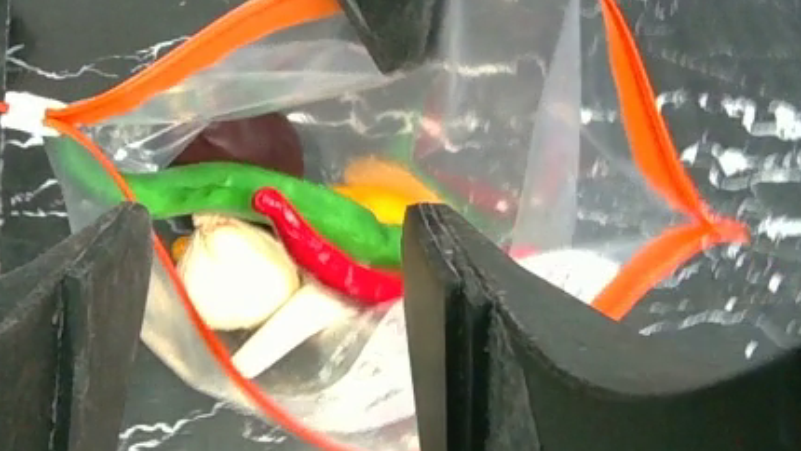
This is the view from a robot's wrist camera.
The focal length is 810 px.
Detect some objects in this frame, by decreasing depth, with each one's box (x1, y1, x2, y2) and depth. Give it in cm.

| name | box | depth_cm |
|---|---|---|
| orange vegetable | [332, 184, 432, 226] | 23.5 |
| orange vegetable | [345, 157, 443, 203] | 23.3 |
| dark red round vegetable | [171, 114, 304, 179] | 22.7 |
| green chili pepper | [127, 162, 402, 266] | 21.8 |

